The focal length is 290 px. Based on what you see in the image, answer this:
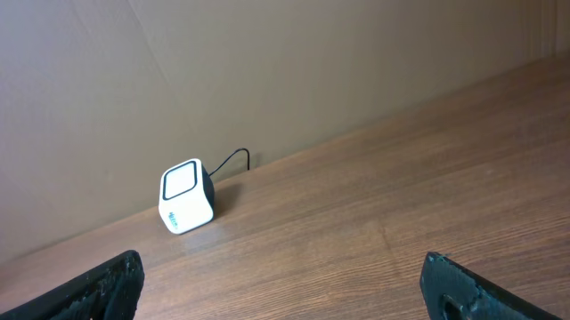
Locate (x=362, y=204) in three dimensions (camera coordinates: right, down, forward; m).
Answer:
(0.111, 0.062, 0.400)

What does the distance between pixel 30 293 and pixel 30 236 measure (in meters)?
0.247

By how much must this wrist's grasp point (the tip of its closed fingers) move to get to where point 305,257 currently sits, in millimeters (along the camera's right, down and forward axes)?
(28, 86, 261)

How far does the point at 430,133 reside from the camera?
0.486 meters

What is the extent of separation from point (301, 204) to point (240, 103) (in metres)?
0.271

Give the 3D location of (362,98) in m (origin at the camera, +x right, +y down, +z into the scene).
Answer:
(0.169, -0.128, 0.606)

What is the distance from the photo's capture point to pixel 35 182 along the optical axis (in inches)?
26.75

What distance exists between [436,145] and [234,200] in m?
0.367

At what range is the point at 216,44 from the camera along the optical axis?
56.0 centimetres

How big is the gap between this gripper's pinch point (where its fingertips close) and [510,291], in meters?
0.242

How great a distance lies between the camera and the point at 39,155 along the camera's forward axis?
0.651 m

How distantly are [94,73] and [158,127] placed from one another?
16.1 centimetres

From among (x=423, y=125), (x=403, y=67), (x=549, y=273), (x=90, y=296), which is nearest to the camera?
(x=90, y=296)

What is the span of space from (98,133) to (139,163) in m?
0.105

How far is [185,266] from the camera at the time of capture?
17.21 inches

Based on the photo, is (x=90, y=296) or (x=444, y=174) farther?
(x=444, y=174)

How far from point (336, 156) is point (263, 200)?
0.161m

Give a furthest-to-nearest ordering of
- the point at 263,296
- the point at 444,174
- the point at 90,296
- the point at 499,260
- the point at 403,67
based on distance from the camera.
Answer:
the point at 403,67 > the point at 444,174 > the point at 263,296 > the point at 499,260 > the point at 90,296

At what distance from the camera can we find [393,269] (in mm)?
292

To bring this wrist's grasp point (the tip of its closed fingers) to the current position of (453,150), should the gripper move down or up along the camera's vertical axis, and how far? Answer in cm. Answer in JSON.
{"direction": "up", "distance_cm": 4.7}

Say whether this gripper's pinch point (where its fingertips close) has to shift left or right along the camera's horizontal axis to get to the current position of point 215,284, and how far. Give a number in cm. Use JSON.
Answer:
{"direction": "left", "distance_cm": 8.6}

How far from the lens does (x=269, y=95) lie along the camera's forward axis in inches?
23.74

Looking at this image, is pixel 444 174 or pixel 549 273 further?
pixel 444 174

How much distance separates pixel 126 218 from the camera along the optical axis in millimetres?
706

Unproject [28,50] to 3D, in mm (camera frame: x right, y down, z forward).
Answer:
(-499, -215, 562)

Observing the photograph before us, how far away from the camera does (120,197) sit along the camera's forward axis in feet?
2.298

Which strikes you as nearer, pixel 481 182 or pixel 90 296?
pixel 90 296
